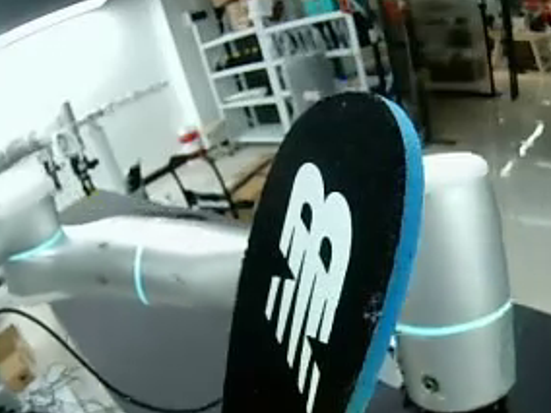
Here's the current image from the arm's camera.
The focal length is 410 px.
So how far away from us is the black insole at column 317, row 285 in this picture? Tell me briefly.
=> Looks like 0.13 m.
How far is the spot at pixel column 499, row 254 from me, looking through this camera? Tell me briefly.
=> The depth is 0.25 m.
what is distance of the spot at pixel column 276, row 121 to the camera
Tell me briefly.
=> Its depth is about 5.33 m.
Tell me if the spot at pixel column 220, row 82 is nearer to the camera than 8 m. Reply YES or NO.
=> YES
